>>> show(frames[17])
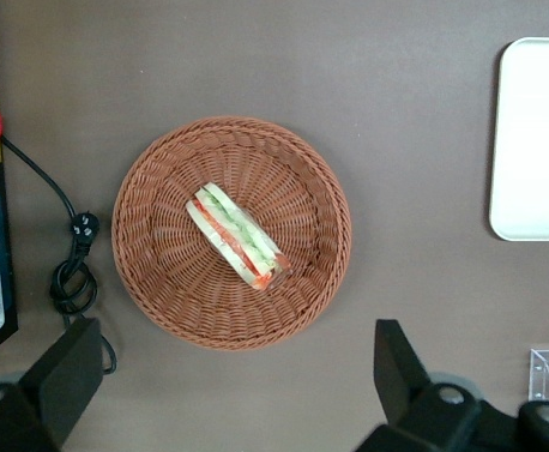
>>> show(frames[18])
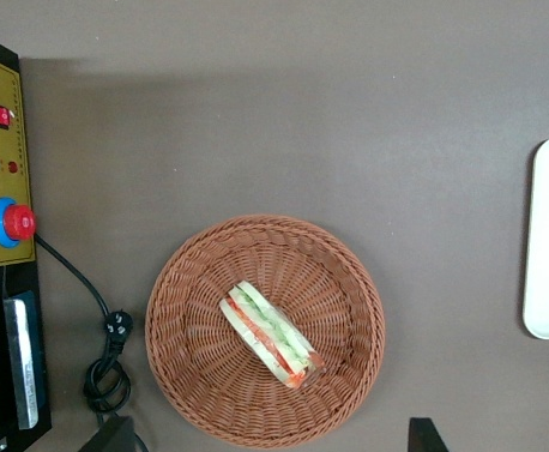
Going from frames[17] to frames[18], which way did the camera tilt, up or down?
Up
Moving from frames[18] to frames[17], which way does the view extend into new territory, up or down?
Down
